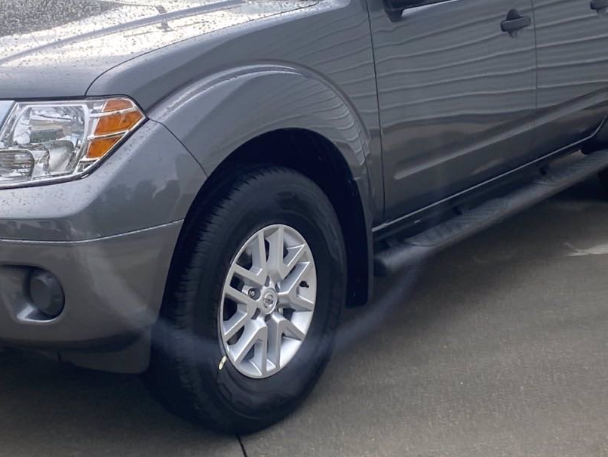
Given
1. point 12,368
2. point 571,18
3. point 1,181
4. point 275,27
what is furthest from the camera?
point 571,18

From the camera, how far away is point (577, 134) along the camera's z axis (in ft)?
16.6

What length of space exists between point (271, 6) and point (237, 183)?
2.38ft

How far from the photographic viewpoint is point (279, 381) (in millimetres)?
3321

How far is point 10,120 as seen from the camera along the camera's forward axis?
9.04 ft

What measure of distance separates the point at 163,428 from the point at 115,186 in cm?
104

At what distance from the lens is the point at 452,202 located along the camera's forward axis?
4.23 metres

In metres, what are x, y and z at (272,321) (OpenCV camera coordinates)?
(-0.10, 0.29, 3.27)

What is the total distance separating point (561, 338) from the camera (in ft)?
13.6

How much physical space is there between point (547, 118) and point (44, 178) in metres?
2.66

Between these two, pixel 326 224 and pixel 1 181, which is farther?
pixel 326 224

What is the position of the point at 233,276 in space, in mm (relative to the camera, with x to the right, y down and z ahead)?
(-214, 143, 3130)

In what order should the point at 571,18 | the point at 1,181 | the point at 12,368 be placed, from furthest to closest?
the point at 571,18 → the point at 12,368 → the point at 1,181

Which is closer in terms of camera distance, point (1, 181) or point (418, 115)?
point (1, 181)

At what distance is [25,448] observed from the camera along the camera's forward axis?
3299 mm

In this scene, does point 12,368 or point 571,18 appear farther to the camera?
point 571,18

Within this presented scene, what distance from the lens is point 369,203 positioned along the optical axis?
11.7 ft

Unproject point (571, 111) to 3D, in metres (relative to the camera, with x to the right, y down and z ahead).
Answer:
(1.26, -0.55, 4.85)

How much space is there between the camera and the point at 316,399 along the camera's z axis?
3.62 metres

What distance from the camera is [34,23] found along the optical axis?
3.41 m

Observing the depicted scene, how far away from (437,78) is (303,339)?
1.18m

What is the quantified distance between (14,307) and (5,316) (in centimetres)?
4

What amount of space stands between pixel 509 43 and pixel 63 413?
2.33 metres
